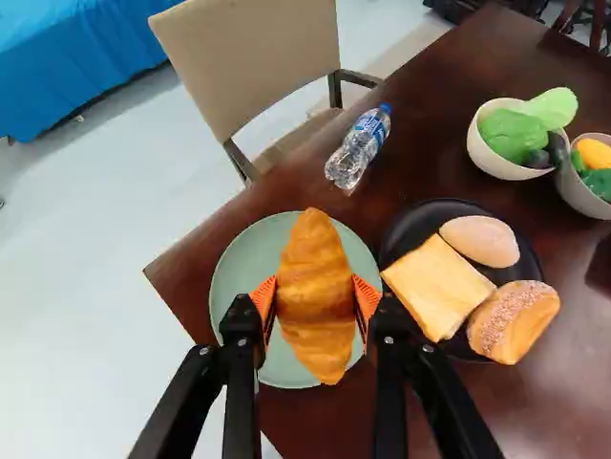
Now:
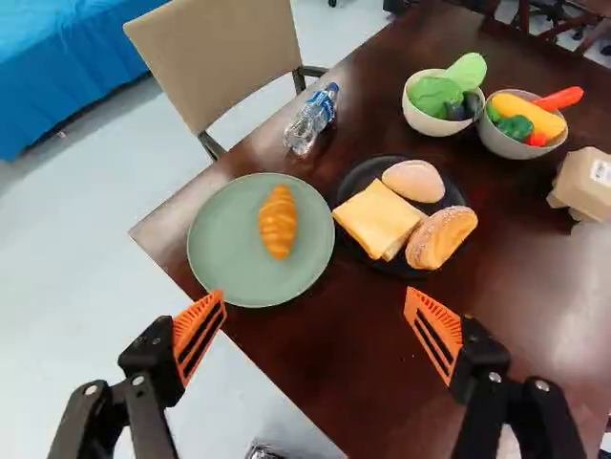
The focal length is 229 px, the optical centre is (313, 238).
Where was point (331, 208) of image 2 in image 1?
[380, 267]
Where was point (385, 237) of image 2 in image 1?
[447, 314]
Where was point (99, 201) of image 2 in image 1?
[114, 193]
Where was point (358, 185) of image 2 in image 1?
[411, 236]
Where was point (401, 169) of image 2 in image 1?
[467, 226]
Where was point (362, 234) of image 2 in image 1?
[418, 308]
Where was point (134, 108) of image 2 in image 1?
[154, 96]
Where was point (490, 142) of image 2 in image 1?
[570, 197]
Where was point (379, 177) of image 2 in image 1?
[438, 230]
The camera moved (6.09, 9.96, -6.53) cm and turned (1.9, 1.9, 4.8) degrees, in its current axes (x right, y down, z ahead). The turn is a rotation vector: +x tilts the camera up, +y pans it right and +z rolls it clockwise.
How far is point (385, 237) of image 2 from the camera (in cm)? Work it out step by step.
Match in image 1: (447, 314)
Lens distortion: small
With the camera's turn undone = (447, 314) rotated by (-1.9, -1.9, -4.8) degrees = (444, 310)
Shift in y = 310 − 237 = 73 px
Pixels from centre = 310 − 238 = 72 px
Depth = (focal length × move down − pixels from centre × move ahead) ÷ shift = (229 × 9.96 − 72 × (-6.53)) ÷ 73 = (2280.84 − (-470.16)) ÷ 73 = 2751 ÷ 73 = 37.7 cm
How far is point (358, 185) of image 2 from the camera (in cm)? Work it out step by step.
Match in image 1: (411, 236)
Lens distortion: small
With the camera's turn undone = (411, 236) rotated by (-1.9, -1.9, -4.8) degrees = (402, 236)
Shift in y = 236 − 185 = 51 px
Pixels from centre = 236 − 238 = -2 px
Depth = (focal length × move down − pixels from centre × move ahead) ÷ shift = (229 × 9.96 − (-2) × (-6.53)) ÷ 51 = (2280.84 − 13.06) ÷ 51 = 2267.78 ÷ 51 = 44.5 cm
